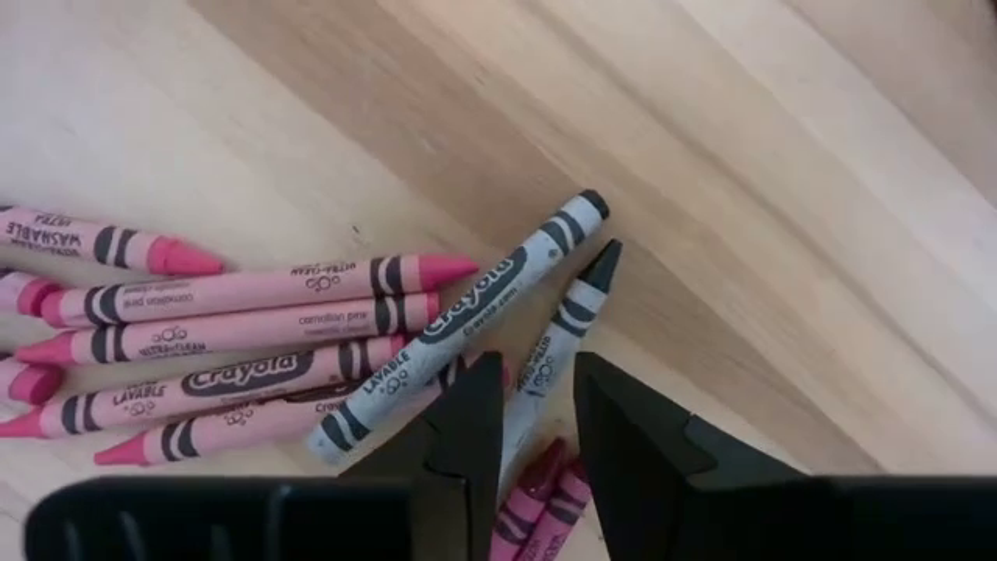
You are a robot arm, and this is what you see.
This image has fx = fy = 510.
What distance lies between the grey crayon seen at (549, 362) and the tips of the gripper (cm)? 0.4
